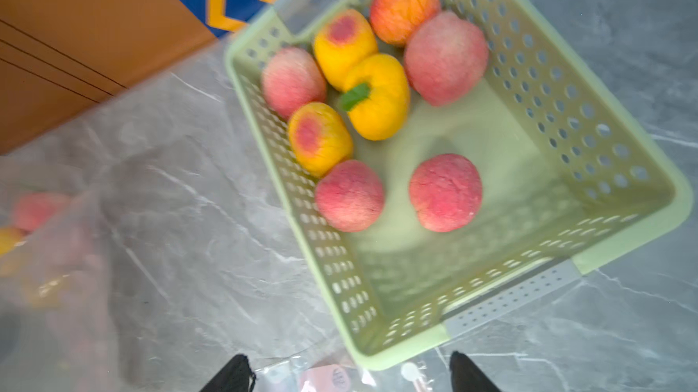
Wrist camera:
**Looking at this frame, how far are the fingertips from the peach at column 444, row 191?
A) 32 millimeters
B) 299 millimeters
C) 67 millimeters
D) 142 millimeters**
D

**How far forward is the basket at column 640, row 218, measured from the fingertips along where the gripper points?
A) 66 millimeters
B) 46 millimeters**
A

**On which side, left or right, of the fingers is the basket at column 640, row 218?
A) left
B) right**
B

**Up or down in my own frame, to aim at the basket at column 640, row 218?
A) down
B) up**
B

